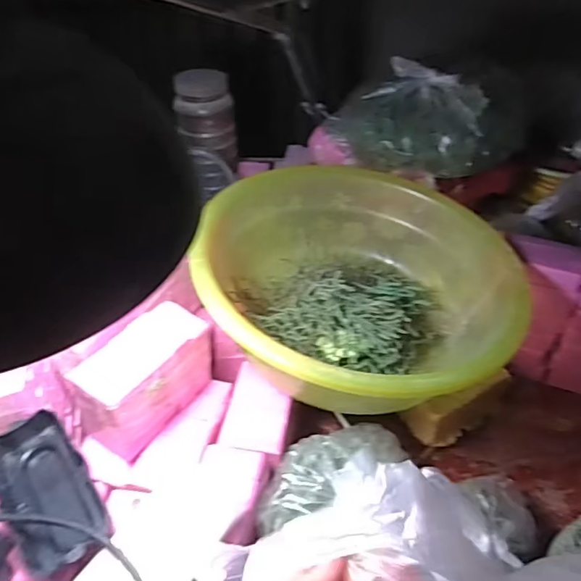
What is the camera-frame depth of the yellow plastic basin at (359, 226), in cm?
43.8
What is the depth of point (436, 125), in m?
0.517
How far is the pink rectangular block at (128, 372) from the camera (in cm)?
37.8
